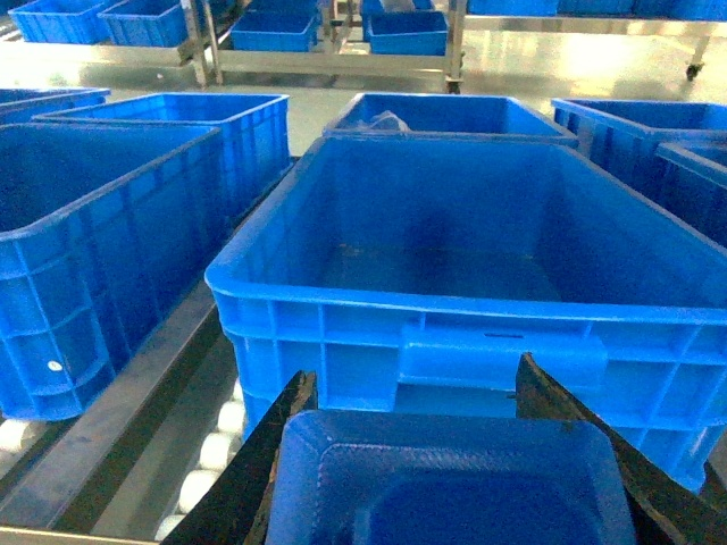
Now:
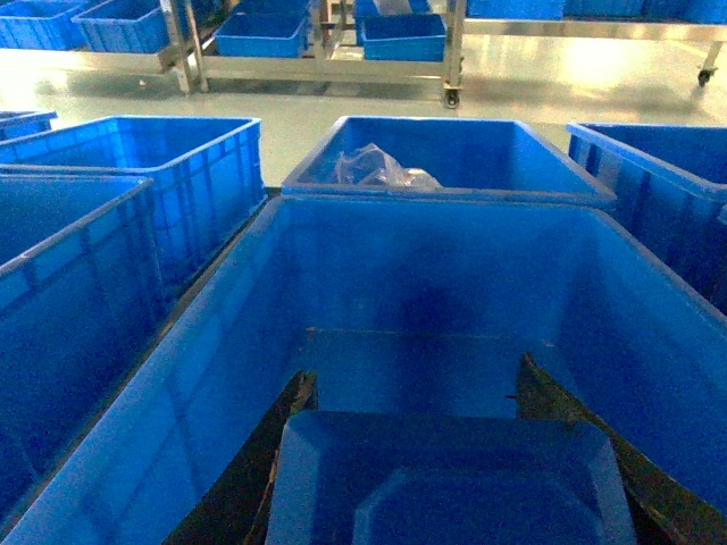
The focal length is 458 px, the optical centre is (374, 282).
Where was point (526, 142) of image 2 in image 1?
[516, 112]
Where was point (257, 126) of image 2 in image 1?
[286, 101]
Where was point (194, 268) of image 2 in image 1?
[243, 208]
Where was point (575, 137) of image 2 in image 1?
[558, 110]
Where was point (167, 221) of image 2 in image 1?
[225, 167]
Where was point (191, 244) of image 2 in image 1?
[240, 190]
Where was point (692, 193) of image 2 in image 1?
[638, 137]
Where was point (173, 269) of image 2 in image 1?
[228, 207]
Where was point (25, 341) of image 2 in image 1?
[154, 221]
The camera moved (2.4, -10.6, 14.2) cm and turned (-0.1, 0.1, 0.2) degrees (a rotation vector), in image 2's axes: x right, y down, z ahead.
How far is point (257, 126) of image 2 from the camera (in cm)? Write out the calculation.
Match in image 1: (286, 101)
Lens distortion: small
Corrected for the turn = (286, 101) rotated by (0.1, -0.1, -0.2) degrees = (284, 100)
Shift in x = 284 - 257 = 27 px
Pixels from centre = 284 - 374 = -90 px
Depth = (focal length * move right - pixels from centre * move ahead) / shift = (458 * 2.4 - (-90) * 14.2) / 27 = (1099.2 - (-1278)) / 27 = 2377.2 / 27 = 88.0 cm
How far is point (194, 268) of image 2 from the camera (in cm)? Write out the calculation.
Match in image 1: (243, 208)
Lens distortion: small
Corrected for the turn = (243, 208) rotated by (0.1, -0.1, -0.2) degrees = (242, 208)
Shift in y = 208 - 268 = -60 px
Pixels from centre = 208 - 282 = -74 px
Depth = (focal length * move down - pixels from centre * move ahead) / shift = (458 * (-10.6) - (-74) * 14.2) / (-60) = (-4854.8 - (-1050.8)) / (-60) = -3804 / (-60) = 63.4 cm
